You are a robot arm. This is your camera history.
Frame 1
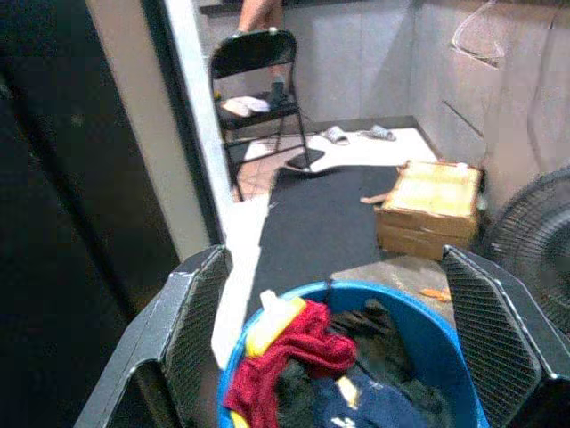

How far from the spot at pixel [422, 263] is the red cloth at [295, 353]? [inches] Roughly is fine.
About 38 inches apart.
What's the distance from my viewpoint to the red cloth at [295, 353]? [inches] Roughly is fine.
17 inches.
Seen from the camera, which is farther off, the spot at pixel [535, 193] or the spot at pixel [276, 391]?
The spot at pixel [535, 193] sits farther back.
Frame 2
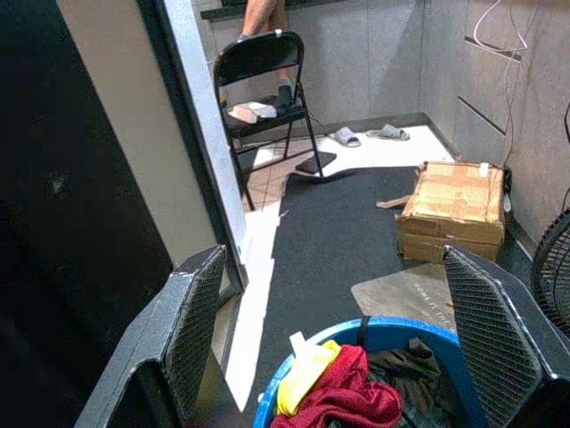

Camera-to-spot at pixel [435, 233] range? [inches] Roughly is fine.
That's 46 inches.
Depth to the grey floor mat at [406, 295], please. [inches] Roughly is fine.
Its depth is about 45 inches.
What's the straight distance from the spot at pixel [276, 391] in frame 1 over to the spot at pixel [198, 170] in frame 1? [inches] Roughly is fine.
That's roughly 31 inches.
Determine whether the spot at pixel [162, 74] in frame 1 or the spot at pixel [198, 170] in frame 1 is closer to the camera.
Pretty sure it's the spot at pixel [162, 74] in frame 1.
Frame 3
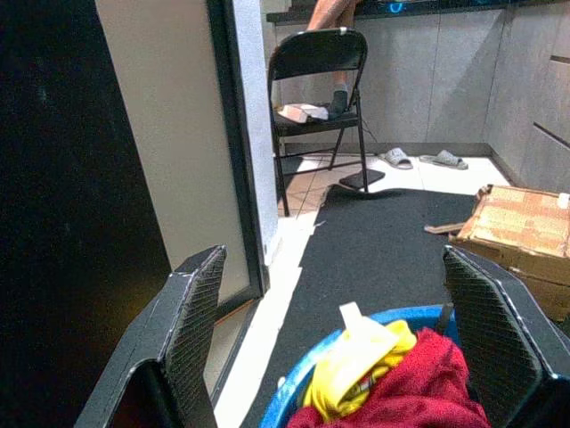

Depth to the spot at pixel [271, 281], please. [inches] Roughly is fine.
Looks like 47 inches.
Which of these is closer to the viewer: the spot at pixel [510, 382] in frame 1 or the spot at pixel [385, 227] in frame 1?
The nearer one is the spot at pixel [510, 382] in frame 1.
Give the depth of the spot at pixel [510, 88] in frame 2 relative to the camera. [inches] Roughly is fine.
Depth: 48 inches.
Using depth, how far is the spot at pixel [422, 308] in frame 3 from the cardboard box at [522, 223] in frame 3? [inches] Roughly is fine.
roughly 34 inches
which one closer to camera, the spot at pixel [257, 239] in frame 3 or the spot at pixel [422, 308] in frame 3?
The spot at pixel [422, 308] in frame 3, by the look of it.
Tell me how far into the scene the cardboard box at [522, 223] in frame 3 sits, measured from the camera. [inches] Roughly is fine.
The camera is 40 inches from the cardboard box at [522, 223] in frame 3.
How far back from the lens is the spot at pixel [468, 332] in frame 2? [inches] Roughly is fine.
Around 4 inches.
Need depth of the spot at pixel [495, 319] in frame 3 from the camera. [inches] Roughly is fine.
3 inches from the camera.
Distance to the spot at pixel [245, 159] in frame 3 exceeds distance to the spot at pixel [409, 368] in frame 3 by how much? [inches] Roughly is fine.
Just about 27 inches.
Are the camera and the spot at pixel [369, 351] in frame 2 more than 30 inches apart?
No
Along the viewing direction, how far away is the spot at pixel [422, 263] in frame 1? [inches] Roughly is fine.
About 50 inches from the camera.
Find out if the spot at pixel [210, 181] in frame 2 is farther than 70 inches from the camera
No
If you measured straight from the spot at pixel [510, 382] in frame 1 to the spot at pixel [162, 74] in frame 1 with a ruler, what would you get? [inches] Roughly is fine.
Around 40 inches, point to point.
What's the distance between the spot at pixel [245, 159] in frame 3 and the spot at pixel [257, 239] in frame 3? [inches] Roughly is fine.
9 inches
